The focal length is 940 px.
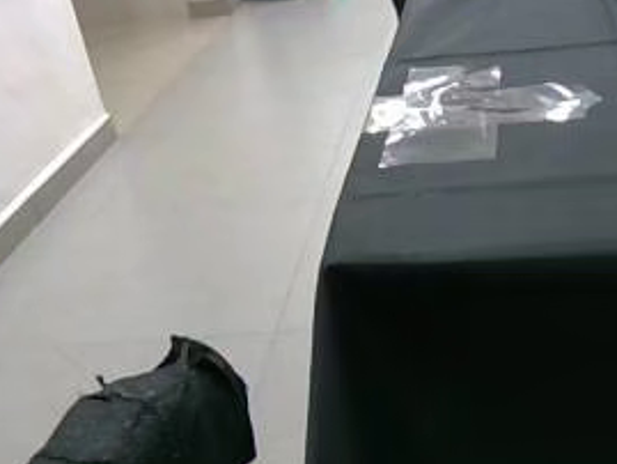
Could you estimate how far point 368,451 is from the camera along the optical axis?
15.58 inches

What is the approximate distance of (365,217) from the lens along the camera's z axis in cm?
43.5

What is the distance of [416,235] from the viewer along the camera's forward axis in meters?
0.409

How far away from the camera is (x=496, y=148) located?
483 mm

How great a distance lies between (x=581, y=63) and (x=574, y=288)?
25.5 centimetres

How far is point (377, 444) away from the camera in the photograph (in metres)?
0.399

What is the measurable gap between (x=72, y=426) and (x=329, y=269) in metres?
0.320

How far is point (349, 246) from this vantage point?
41.2cm

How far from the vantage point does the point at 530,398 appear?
0.394m

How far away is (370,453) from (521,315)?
0.285ft

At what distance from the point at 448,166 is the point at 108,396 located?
391mm

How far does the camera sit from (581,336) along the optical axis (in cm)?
38.2

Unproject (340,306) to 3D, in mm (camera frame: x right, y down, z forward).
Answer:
(15, 32, 405)

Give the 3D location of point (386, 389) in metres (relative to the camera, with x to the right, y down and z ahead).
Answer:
(0.034, 0.068, 0.403)

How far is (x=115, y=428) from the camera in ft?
0.288

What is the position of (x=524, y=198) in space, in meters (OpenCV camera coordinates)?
(0.099, -0.015, 0.423)
